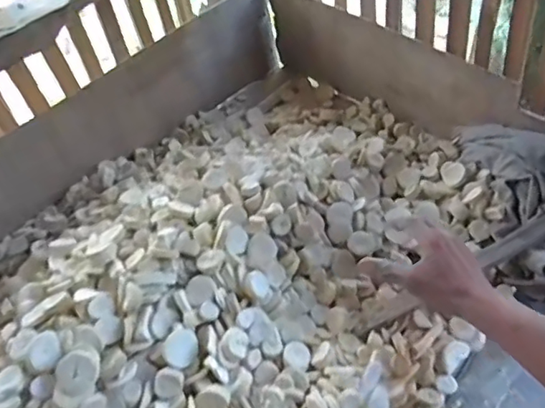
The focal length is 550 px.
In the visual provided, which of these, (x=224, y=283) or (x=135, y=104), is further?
(x=135, y=104)

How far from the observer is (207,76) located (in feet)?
3.175

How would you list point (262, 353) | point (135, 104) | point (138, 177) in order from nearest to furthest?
point (262, 353)
point (138, 177)
point (135, 104)

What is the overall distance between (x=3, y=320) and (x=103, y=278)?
0.477 feet

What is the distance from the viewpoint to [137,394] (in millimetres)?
560

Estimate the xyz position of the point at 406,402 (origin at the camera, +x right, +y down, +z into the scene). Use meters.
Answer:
(0.139, 0.204, 0.552)

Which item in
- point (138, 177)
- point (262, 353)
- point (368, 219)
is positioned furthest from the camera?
point (138, 177)

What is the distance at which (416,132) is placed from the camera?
2.811ft

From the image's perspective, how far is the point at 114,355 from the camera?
0.567 meters

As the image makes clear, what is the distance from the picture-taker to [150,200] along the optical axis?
0.702m

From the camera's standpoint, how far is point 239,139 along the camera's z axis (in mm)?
877

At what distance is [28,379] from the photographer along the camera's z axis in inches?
22.67

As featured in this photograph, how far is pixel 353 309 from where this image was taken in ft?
2.106

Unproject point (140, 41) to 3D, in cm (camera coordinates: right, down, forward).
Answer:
(-23.0, -29.0, 100.1)

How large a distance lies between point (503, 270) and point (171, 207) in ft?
1.339

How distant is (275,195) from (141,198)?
168 millimetres

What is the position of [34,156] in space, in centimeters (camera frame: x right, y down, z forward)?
(-34.1, -7.0, 84.4)

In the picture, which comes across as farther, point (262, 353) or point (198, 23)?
point (198, 23)

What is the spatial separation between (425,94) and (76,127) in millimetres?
536

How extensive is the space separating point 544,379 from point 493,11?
51.0 centimetres

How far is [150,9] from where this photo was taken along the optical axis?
1.005m

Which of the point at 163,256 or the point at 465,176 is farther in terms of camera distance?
the point at 465,176

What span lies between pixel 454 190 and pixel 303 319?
0.278 m
